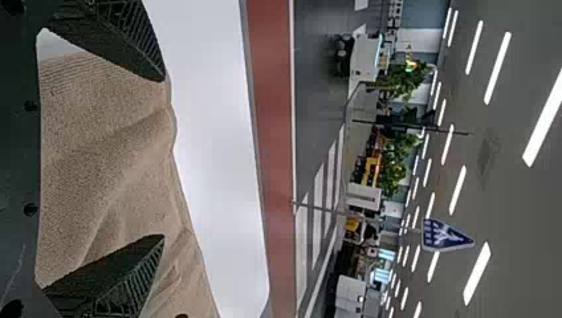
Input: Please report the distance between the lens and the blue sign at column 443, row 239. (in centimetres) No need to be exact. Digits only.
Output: 289
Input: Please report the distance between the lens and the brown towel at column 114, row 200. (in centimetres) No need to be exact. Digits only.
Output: 26
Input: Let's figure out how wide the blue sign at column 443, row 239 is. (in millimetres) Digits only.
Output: 416
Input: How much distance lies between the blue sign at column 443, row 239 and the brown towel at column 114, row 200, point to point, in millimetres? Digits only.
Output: 3281
